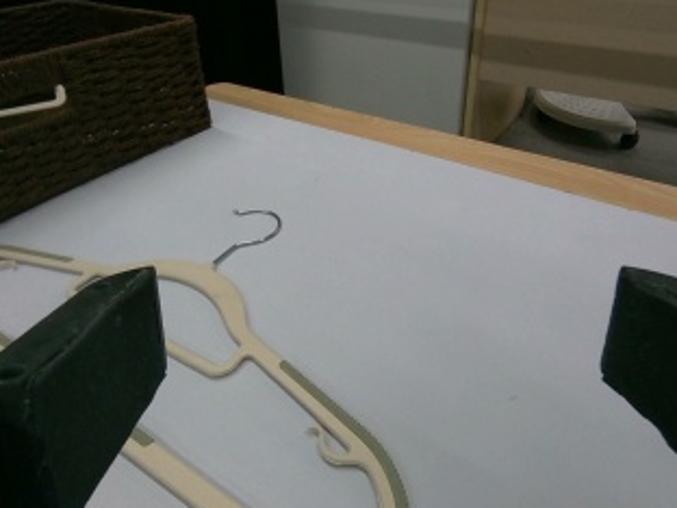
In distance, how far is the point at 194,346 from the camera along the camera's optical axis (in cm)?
29.0

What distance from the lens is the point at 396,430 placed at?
0.239 m

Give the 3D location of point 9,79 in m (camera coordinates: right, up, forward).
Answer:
(-0.263, 0.140, 0.375)

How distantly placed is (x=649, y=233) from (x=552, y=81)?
116.2cm

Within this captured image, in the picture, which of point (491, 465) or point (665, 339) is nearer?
point (665, 339)

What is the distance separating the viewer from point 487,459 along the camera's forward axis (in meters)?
0.224

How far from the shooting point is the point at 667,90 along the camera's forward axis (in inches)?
46.46

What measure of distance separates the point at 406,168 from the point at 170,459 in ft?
1.054

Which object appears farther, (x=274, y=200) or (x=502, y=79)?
(x=502, y=79)

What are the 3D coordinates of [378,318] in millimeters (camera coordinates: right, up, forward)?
(26, -41, 301)

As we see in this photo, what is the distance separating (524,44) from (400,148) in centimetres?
108.5

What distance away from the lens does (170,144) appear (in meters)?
0.516

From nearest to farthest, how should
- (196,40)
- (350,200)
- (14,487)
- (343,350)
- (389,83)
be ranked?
(14,487), (343,350), (350,200), (196,40), (389,83)

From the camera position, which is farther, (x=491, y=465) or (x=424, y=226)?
(x=424, y=226)

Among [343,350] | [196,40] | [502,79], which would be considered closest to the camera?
[343,350]

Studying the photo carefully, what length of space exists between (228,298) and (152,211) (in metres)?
0.147

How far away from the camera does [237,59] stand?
1.455 meters

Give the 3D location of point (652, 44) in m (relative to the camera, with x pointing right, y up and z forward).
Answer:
(0.774, 0.517, 1.150)

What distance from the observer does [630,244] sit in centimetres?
34.2

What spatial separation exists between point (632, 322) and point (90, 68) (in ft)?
1.538

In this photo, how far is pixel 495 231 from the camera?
36.5 cm

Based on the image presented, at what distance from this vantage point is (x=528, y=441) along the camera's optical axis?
230mm

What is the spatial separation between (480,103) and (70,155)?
1.382m
